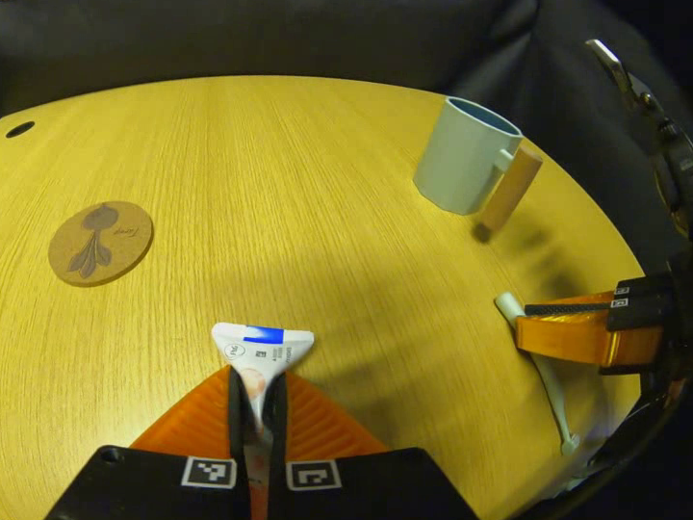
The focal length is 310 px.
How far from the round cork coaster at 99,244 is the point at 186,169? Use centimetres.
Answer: 10.8 cm
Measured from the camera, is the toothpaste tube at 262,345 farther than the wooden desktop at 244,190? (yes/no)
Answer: no
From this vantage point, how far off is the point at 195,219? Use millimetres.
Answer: 190 mm
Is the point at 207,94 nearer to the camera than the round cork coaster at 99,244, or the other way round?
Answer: the round cork coaster at 99,244
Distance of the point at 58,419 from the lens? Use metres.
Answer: 0.082 m
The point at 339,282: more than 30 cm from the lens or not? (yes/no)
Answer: no
